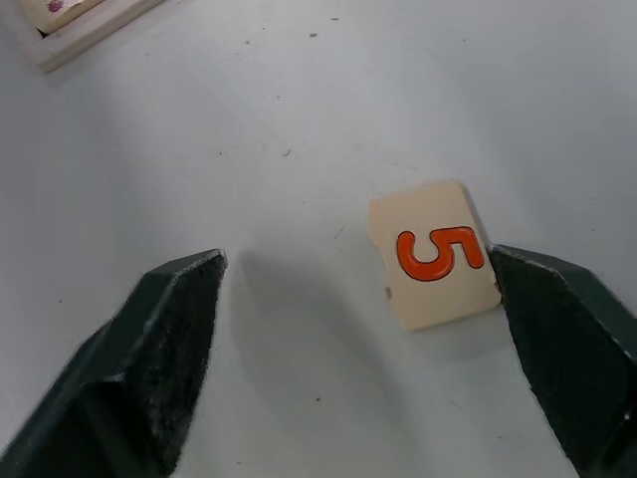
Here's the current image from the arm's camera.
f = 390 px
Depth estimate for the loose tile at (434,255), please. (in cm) 10.4 centimetres.
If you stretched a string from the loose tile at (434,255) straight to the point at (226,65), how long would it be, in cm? 9.0 centimetres.
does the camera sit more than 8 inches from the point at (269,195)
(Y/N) N.
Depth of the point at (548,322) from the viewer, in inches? 3.0 inches.
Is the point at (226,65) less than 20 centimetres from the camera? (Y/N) Y.
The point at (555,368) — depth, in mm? 74 millimetres.
